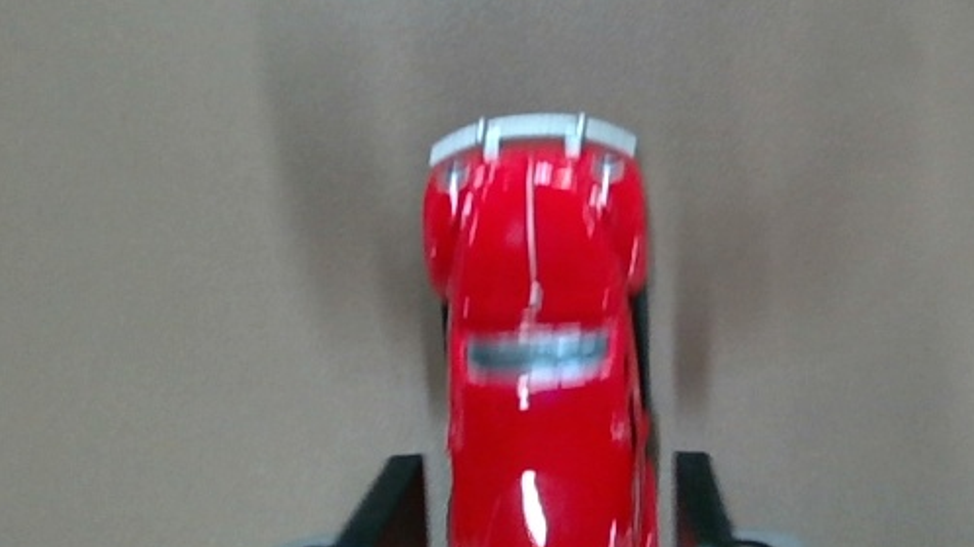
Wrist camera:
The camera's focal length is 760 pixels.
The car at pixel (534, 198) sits 69 mm from the gripper's fingertips.
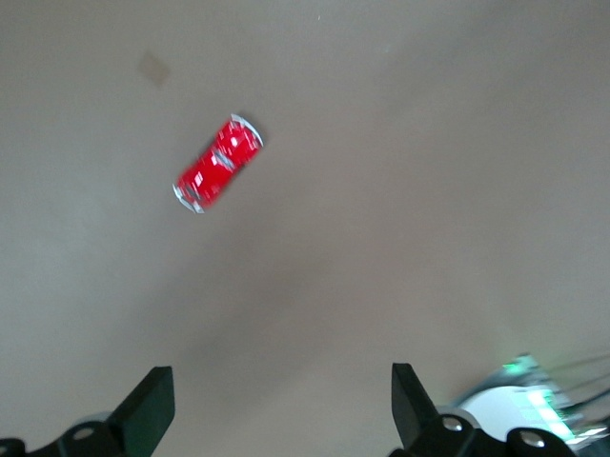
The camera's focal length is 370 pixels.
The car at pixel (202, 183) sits 301 mm from the gripper's fingertips.
